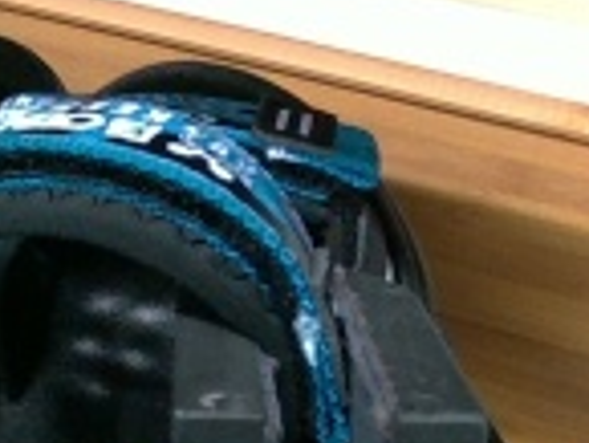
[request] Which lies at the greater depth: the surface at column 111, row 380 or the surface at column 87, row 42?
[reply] The surface at column 87, row 42 lies farther out.
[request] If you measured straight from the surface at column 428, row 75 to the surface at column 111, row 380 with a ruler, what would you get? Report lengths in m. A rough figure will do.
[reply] My estimate is 0.24 m.
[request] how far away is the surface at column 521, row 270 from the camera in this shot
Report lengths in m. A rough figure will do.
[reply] That's 0.26 m.
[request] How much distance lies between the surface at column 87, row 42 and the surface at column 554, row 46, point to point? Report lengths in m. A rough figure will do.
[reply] About 0.19 m apart.
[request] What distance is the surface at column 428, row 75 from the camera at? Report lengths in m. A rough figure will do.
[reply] I'd say 0.34 m.
